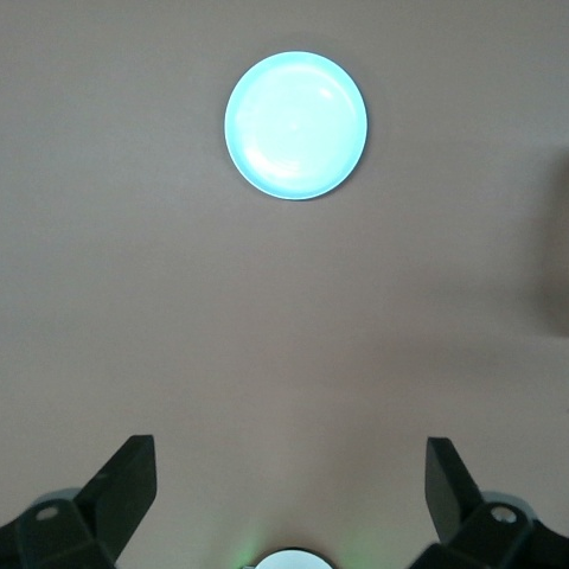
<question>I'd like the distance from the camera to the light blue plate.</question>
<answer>Around 60.2 cm.</answer>
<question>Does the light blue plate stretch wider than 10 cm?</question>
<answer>yes</answer>
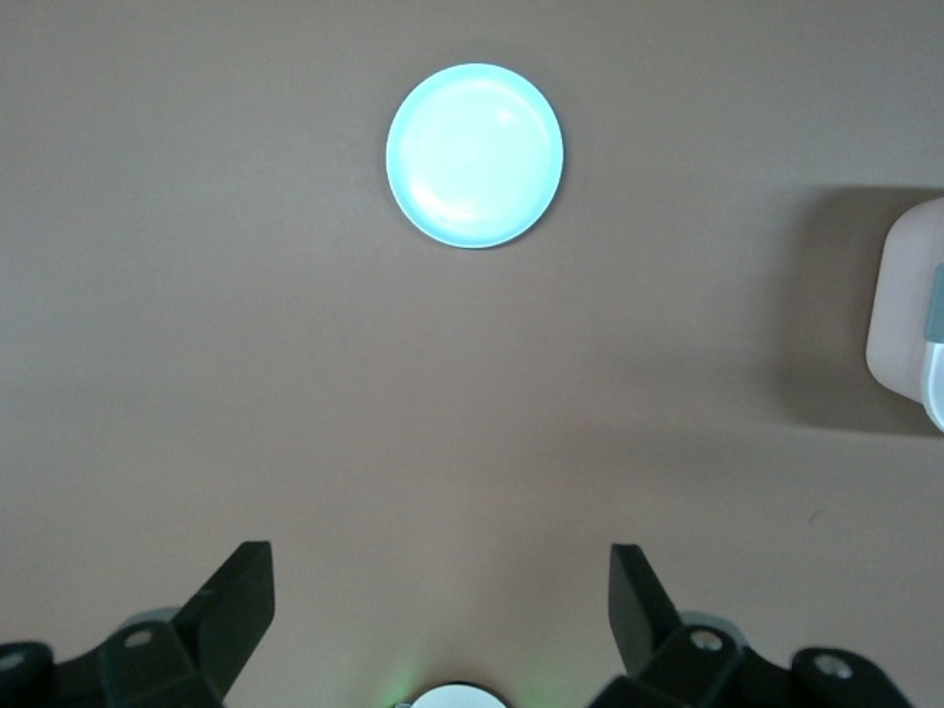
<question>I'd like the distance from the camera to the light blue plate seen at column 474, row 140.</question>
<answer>Around 60.2 cm.</answer>
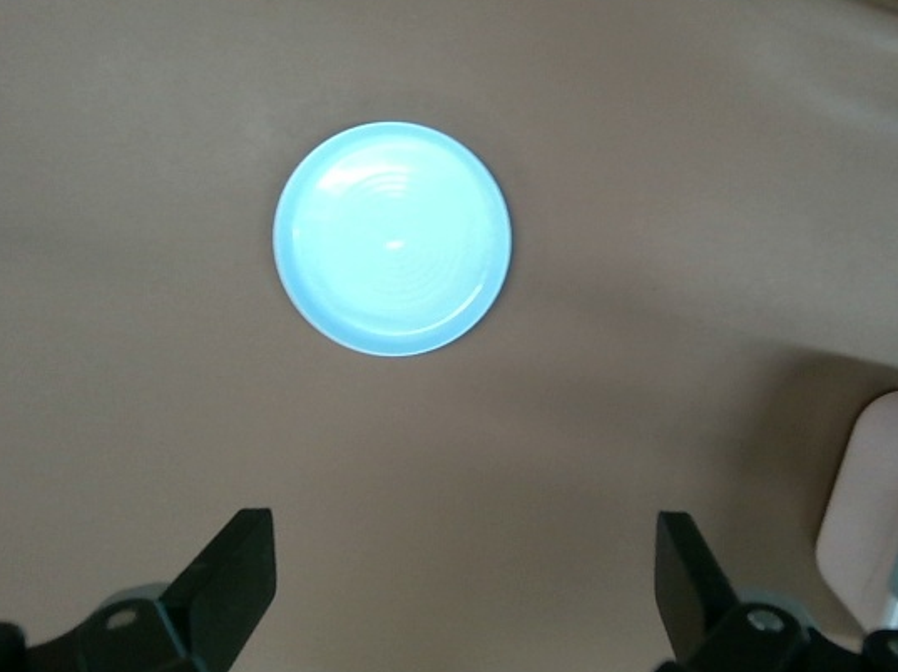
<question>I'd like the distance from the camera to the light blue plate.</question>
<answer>Around 52.3 cm.</answer>
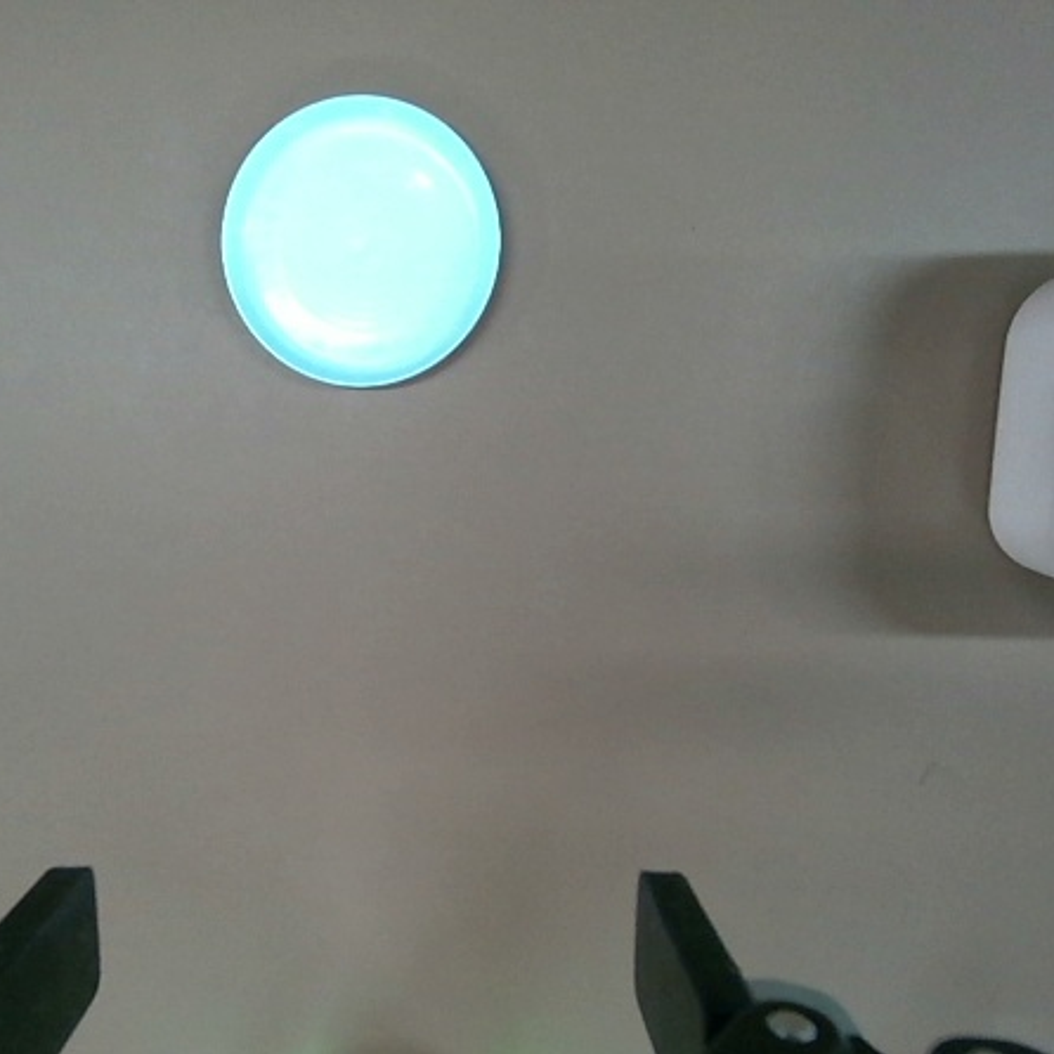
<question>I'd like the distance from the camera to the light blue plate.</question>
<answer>Around 61.2 cm.</answer>
